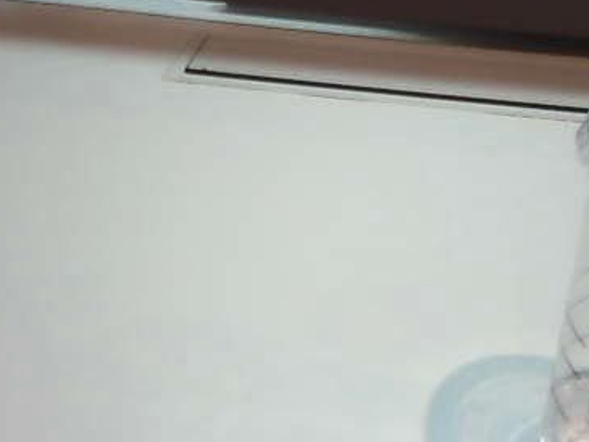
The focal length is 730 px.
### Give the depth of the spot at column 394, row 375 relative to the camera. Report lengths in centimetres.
32.4

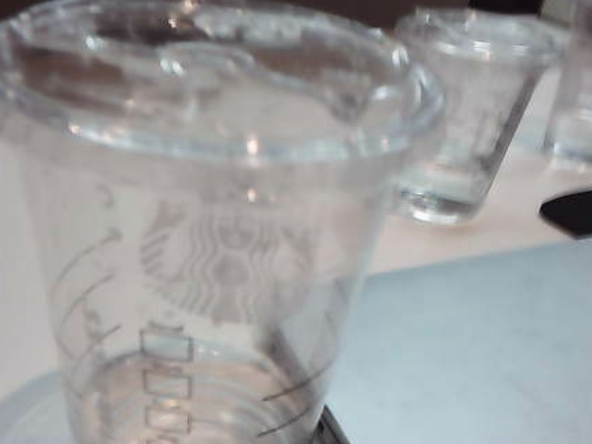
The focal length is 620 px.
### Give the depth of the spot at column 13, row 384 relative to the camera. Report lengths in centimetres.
24.2

